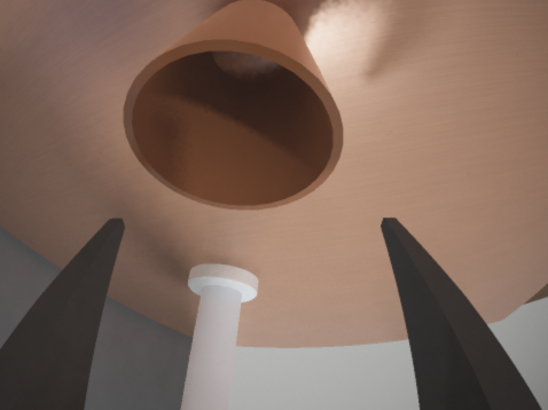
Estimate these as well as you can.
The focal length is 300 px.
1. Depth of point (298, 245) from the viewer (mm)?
293 millimetres
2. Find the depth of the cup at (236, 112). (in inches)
5.3 inches
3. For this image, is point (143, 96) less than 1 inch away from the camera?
No
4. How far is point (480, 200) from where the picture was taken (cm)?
22.2 centimetres
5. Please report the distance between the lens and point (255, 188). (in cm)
11.5 centimetres
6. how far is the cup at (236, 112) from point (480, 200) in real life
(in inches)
8.8 inches
